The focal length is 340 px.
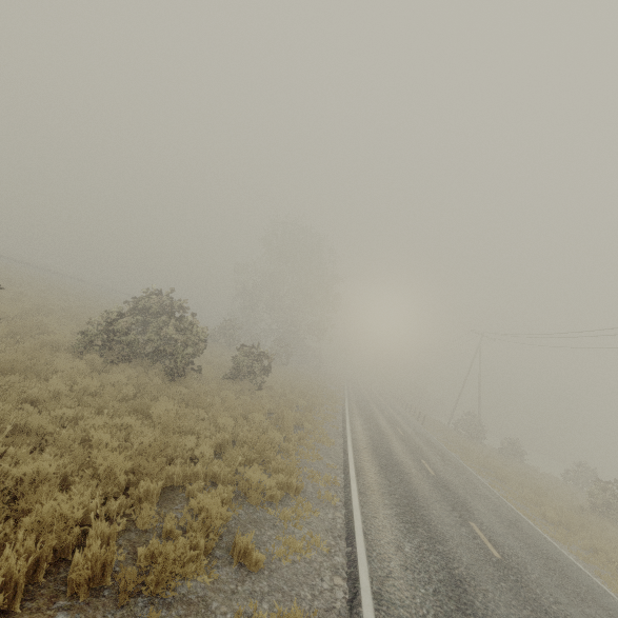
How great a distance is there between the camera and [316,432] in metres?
14.8

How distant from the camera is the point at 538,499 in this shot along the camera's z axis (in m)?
16.8

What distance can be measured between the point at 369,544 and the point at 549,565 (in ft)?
19.7

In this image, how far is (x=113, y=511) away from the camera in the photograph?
18.1 feet

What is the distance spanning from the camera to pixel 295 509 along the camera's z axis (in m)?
7.40

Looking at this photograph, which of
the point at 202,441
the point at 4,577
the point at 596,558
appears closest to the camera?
the point at 4,577

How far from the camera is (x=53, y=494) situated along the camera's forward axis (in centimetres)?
475

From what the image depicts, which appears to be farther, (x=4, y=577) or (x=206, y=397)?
(x=206, y=397)

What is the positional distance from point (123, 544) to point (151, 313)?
40.6 ft

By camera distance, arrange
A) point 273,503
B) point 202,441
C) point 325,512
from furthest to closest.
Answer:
point 202,441, point 325,512, point 273,503

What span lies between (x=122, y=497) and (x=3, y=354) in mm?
6394

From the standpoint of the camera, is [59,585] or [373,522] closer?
[59,585]

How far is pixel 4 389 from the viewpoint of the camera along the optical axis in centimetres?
806

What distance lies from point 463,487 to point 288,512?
1001cm

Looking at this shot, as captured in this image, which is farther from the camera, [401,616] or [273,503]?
[273,503]

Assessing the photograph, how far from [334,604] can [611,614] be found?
7.37 meters

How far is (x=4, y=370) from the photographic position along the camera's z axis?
841 centimetres

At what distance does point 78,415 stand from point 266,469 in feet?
15.5

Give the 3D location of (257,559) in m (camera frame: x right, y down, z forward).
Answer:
(-0.77, 3.78, 5.15)
